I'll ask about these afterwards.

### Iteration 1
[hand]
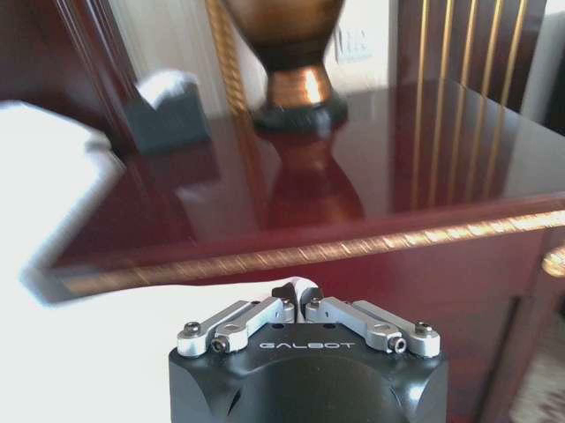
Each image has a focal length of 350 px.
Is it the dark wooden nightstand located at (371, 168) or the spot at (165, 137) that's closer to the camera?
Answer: The dark wooden nightstand located at (371, 168)
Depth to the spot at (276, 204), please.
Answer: 15.6 inches
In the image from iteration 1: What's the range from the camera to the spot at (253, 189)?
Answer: 17.0 inches
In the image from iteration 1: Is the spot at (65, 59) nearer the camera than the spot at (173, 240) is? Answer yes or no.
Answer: No

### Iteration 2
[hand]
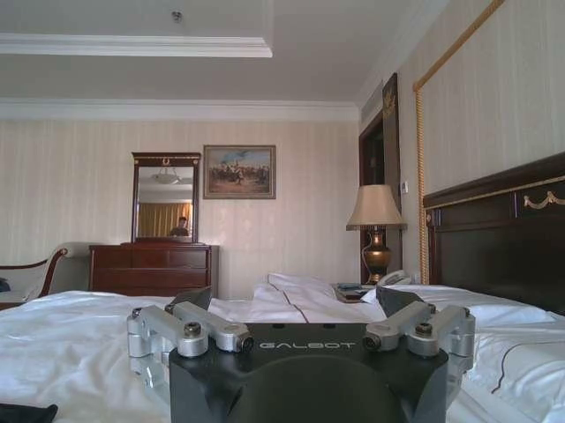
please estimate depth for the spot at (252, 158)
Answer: 150.3 inches
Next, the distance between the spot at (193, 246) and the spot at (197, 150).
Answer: 45.3 inches
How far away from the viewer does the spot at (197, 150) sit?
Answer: 150.2 inches
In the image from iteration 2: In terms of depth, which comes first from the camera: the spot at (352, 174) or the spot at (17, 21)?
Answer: The spot at (17, 21)
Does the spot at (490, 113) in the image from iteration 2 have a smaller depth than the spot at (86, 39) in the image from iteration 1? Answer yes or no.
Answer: No

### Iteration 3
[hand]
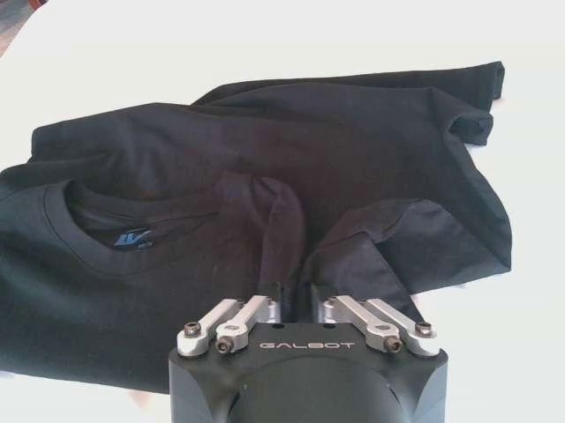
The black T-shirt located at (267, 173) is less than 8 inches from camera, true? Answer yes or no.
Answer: No

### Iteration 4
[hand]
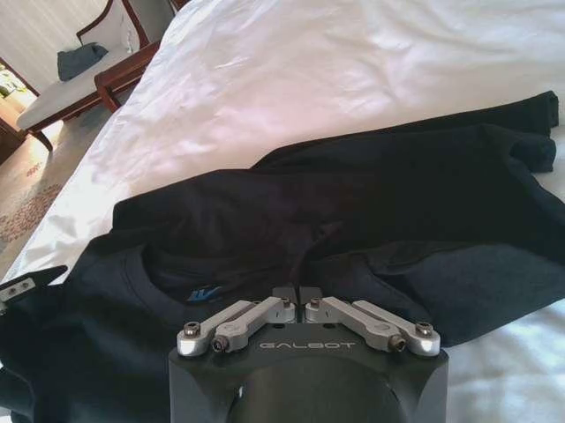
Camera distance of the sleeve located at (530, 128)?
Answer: 11.4 inches
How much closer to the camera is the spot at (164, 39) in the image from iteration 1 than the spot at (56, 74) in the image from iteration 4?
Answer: 112.9 inches
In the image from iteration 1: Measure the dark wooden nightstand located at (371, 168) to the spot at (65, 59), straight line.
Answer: 24.3 inches
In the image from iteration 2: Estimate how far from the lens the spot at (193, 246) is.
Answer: 128.8 inches
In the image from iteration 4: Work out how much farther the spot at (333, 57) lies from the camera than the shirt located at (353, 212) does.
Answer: 8.3 inches
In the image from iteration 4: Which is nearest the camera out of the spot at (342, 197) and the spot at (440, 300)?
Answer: The spot at (440, 300)
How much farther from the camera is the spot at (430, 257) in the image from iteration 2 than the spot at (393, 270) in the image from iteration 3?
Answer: 68.8 inches
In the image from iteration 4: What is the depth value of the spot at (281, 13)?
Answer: 30.6 inches
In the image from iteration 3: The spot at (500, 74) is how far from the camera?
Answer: 11.4 inches
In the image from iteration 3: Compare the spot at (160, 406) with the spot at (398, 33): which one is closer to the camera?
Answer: The spot at (160, 406)
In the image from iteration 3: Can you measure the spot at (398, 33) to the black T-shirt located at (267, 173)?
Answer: 8.7 inches
